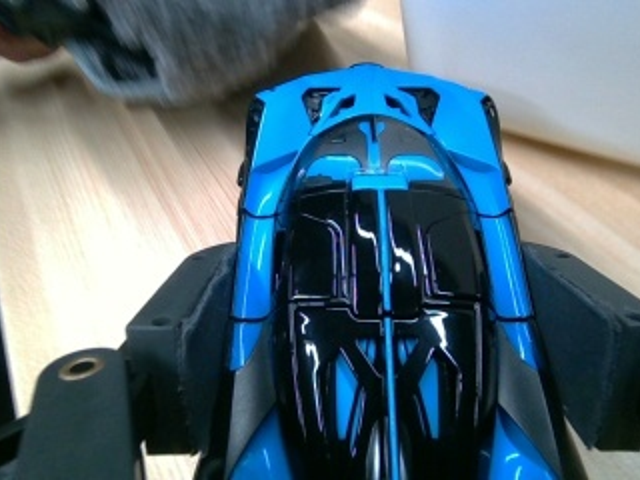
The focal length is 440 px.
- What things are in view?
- A blue and black toy car, black gripper fingers, a fuzzy grey object, a plain white object and a wooden surface.
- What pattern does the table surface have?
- Light wood grain
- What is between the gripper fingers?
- It is a blue and black toy sports car.
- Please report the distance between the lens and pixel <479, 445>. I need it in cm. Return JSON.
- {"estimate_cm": 6.7}
